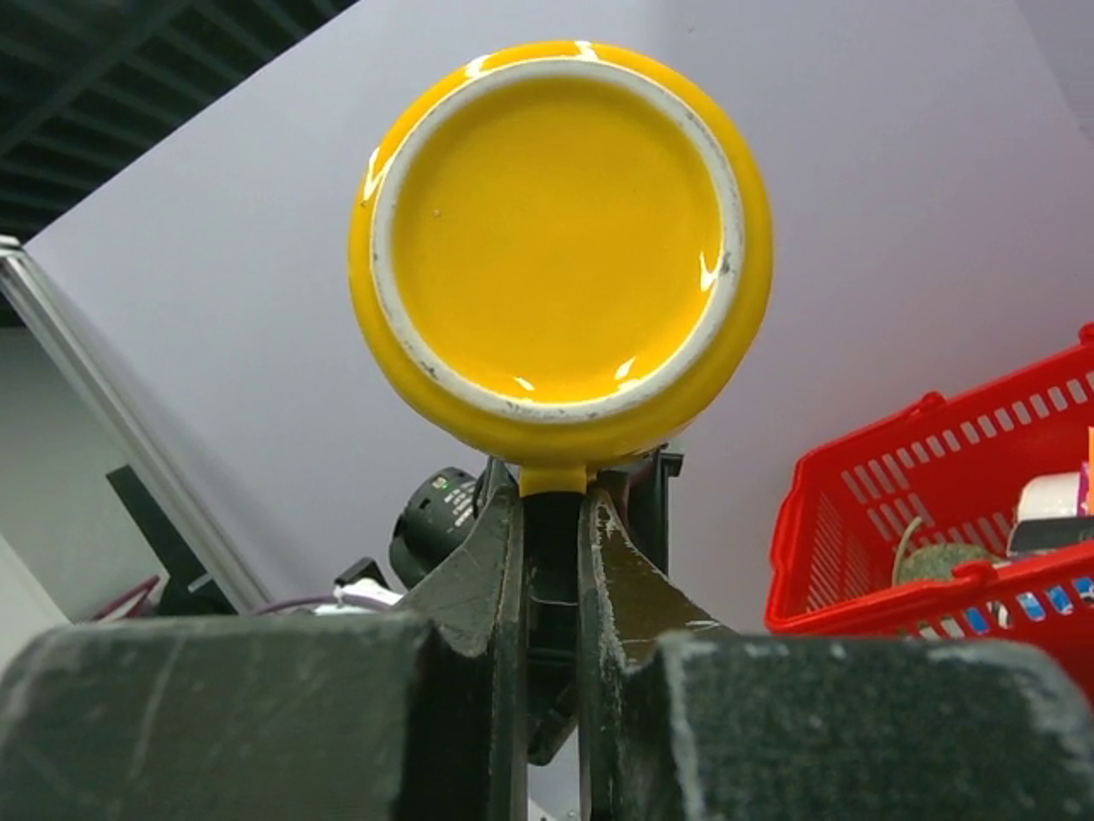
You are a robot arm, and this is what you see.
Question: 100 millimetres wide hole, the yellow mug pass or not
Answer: yes

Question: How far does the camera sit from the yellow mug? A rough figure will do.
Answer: 125 millimetres

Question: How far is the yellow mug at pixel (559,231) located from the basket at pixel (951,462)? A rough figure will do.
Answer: 685 millimetres

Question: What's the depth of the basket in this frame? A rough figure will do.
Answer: 677 millimetres

